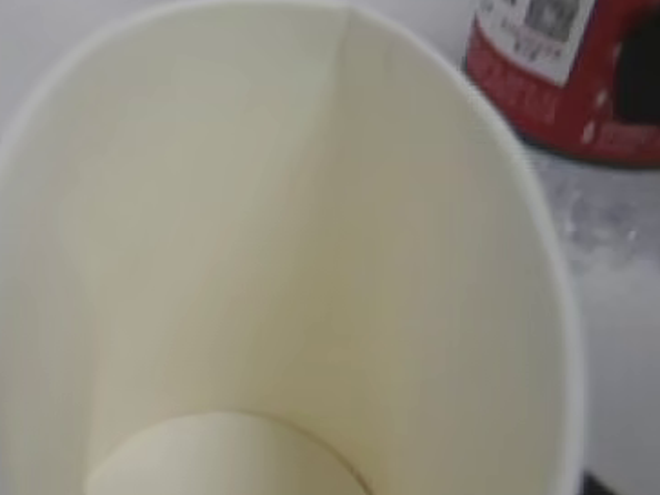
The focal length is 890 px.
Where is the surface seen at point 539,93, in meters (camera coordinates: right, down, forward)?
(0.044, -0.033, 0.193)

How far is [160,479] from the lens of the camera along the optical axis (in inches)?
6.05

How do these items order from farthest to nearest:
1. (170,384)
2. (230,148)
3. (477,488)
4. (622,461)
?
(622,461) → (170,384) → (230,148) → (477,488)

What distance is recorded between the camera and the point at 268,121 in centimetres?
11.9

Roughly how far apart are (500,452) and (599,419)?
109 millimetres

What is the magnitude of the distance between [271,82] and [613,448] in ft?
0.376

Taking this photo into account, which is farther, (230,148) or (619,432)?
(619,432)

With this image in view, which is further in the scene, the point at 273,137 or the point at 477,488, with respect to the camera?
the point at 273,137

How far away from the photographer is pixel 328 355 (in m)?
0.147

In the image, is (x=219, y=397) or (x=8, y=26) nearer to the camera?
(x=219, y=397)

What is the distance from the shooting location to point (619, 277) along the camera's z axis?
22.2 cm

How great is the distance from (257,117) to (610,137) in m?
0.101

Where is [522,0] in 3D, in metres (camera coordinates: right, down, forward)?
(0.040, -0.051, 0.186)

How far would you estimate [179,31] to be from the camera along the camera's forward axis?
105 mm

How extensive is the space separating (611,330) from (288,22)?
12.9cm

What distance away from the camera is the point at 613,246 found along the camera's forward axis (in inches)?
8.45

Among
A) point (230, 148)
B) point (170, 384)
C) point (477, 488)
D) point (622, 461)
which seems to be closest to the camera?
point (477, 488)

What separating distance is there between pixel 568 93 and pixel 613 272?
0.053 meters

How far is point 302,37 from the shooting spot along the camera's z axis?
0.368 ft

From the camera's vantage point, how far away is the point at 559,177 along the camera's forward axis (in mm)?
202

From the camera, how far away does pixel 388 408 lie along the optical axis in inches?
5.46

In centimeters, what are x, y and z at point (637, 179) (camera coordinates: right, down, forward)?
(6.5, -1.5, 20.1)

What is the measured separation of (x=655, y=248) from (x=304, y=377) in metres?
0.109
